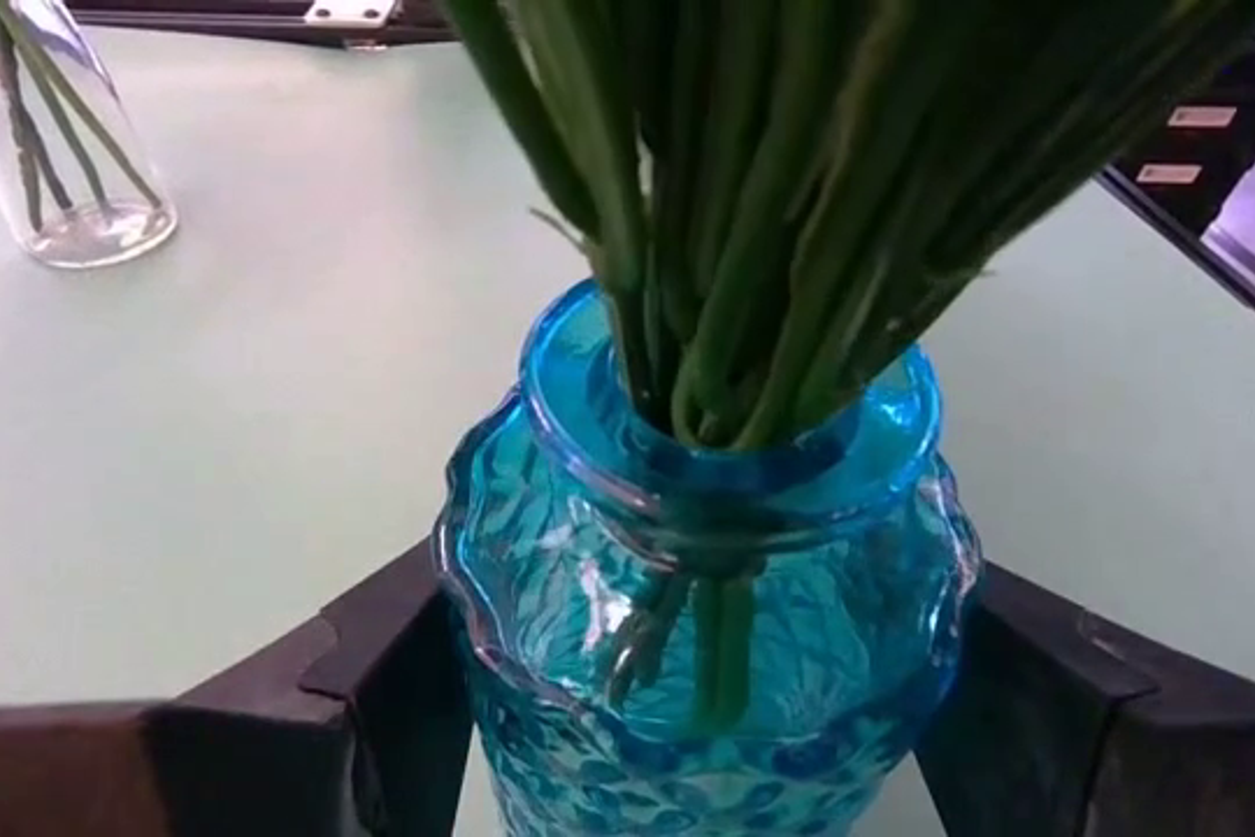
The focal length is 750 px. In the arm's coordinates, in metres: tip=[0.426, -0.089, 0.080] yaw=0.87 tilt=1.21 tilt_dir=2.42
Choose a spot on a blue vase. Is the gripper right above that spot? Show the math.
Blue vase: pixel (819, 524)
Going straight down, the gripper lands at: (635, 806)
Error right in the picture: about 0.006 m
Error up in the picture: about -0.027 m (as if seen from straight overhead; perspective puts the point's pixel above the landing spot)
Picture right, in the arm's axes = (cos(yaw), sin(yaw)) = (cos(0.87), sin(0.87)) = (0.645, 0.764)
Picture up, in the arm's axes = (-sin(yaw), cos(yaw)) = (-0.764, 0.645)
Move = error right * picture right + error up * picture up = 0.006 * (0.645, 0.764) + (-0.027) * (-0.764, 0.645) = (0.024, -0.013) m
Target = tip + move = (0.426, -0.089) + (0.024, -0.013) = (0.450, -0.102) m
Length of the move = sqrt(0.024^2 + (-0.013)^2) = 0.027 m
Lined up (within 0.02 m)? 0.027 >= 0.02, so no
